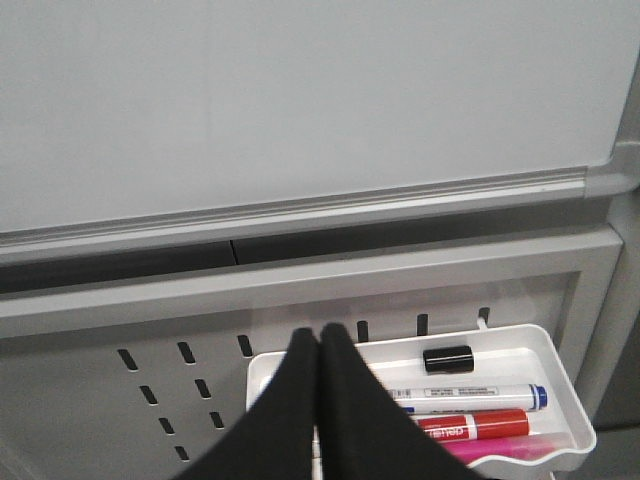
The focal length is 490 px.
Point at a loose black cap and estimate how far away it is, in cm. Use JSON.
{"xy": [447, 358], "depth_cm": 36.7}
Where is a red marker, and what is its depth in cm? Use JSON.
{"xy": [475, 427], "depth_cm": 33.1}
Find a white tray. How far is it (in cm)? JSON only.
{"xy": [545, 352], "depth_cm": 37.0}
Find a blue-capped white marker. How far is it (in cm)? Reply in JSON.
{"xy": [480, 397], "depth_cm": 34.9}
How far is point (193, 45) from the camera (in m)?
0.255
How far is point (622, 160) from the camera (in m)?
0.302
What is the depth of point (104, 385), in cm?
39.1
